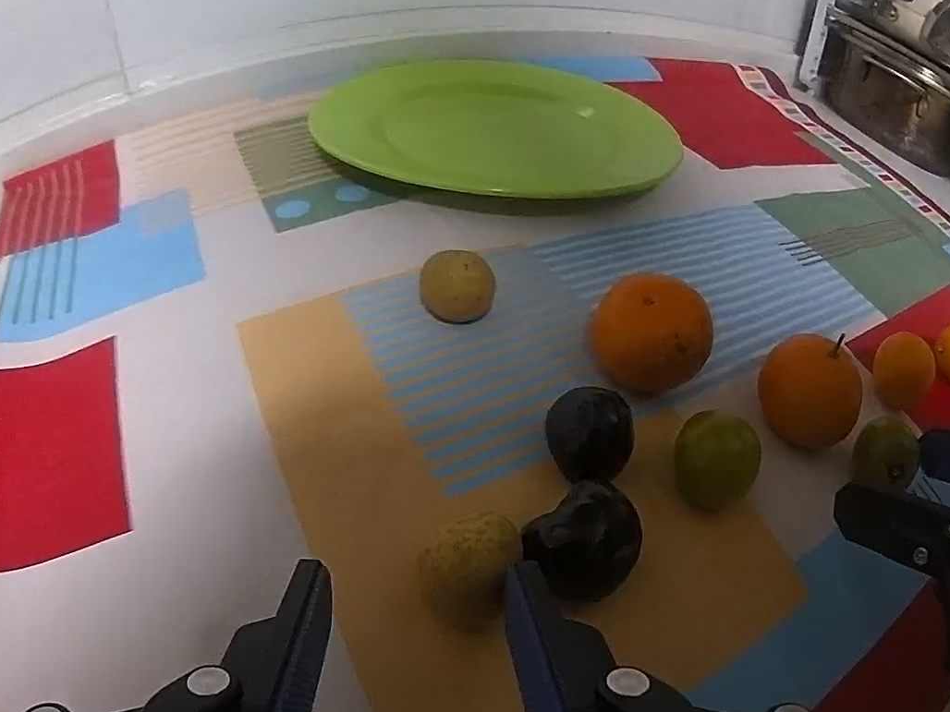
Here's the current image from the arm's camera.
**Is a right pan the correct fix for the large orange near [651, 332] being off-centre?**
yes

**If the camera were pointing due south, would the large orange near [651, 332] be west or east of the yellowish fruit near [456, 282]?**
west

